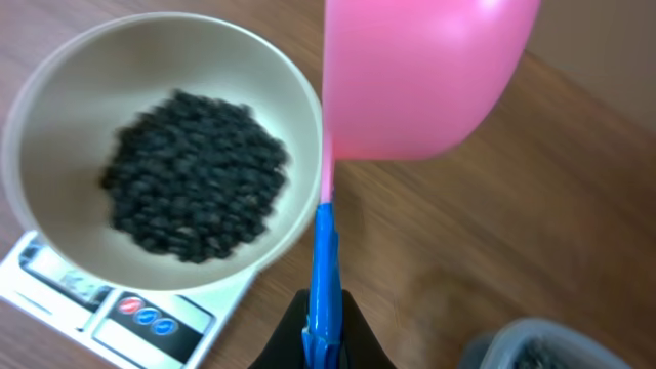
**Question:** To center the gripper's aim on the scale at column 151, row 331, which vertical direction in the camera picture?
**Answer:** Move the hand down.

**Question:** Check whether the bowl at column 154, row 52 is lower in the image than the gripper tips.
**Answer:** No.

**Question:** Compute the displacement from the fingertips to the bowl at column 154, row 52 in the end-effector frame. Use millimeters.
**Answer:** It needs 112 millimetres to the left, 60 millimetres up and 159 millimetres forward.

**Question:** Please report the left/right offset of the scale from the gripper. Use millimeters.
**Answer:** 124 millimetres to the left.

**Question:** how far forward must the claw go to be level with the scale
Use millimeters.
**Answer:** I'd say 97 millimetres.

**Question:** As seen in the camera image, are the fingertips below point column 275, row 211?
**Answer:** Yes.

